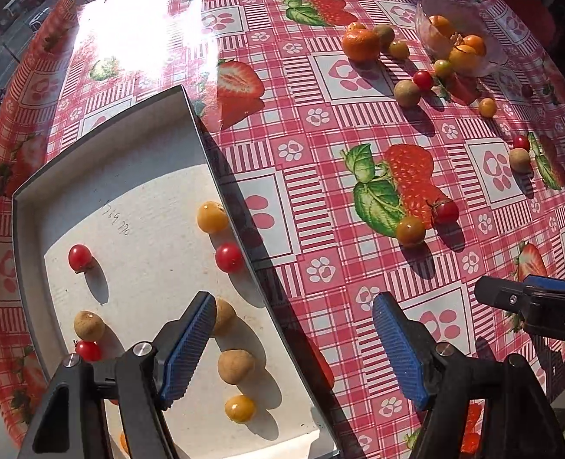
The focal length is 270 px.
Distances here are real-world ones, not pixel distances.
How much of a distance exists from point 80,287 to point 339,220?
0.22 m

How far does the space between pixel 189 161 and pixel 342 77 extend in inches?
6.29

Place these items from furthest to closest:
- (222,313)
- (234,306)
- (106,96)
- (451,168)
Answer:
1. (106,96)
2. (451,168)
3. (234,306)
4. (222,313)

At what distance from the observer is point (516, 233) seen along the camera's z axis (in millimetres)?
189

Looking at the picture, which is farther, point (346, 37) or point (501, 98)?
point (501, 98)

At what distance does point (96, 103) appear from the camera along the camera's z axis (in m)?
0.22

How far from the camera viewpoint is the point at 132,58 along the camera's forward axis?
9.12 inches

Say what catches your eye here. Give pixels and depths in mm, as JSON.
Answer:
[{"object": "grey tray", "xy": [161, 167], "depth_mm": 196}]

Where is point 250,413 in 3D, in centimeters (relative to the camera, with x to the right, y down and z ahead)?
(-2.3, 12.4, 14.9)

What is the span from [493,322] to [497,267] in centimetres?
5.0

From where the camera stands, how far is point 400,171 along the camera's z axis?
0.658 feet

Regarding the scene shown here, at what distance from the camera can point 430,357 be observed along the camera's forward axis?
67 millimetres

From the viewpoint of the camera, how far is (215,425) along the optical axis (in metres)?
0.16

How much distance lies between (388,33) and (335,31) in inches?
2.33

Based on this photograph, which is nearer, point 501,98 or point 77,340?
point 77,340

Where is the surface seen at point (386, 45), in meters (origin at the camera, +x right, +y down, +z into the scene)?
(0.109, -0.197, 0.222)

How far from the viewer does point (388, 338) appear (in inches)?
3.59

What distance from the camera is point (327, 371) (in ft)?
0.56
